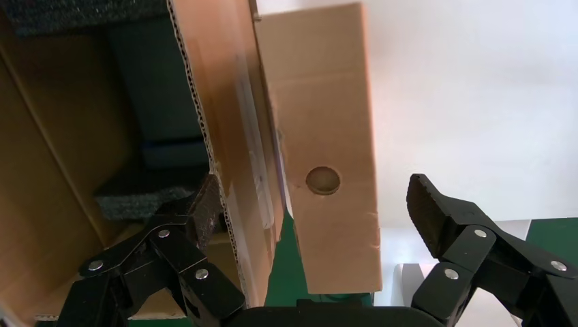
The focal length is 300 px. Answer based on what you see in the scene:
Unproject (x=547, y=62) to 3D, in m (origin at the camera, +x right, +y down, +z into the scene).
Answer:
(0.266, -0.108, 0.304)

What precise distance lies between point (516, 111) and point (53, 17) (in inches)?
18.56

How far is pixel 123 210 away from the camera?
357 millimetres

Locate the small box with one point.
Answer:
(333, 122)

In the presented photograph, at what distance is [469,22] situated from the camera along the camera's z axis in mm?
293

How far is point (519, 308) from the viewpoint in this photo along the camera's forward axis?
3.82 inches

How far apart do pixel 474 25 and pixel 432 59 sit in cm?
4.7

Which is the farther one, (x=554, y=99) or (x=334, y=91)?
(x=554, y=99)

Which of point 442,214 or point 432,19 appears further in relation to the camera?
point 432,19

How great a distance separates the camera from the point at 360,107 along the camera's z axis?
0.457 feet

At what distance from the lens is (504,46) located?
0.986ft

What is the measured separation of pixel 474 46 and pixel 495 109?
7.7cm

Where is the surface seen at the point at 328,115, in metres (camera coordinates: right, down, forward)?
(0.018, -0.025, 0.143)

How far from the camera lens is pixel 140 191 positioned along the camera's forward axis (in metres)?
0.352

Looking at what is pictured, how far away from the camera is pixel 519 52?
302 millimetres

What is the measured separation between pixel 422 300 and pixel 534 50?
0.347 m

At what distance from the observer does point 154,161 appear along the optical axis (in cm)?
40.2
